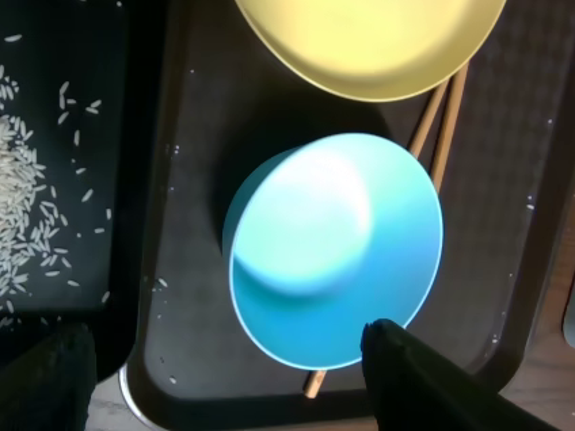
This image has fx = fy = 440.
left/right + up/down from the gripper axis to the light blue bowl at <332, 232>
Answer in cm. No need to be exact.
6 cm right, 7 cm down
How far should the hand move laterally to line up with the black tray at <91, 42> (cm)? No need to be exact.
6 cm left
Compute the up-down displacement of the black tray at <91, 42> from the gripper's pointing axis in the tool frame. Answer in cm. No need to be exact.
4 cm up
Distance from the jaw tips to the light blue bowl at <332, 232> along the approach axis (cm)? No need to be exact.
approximately 15 cm
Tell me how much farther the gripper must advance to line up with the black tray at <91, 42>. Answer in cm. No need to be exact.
approximately 14 cm
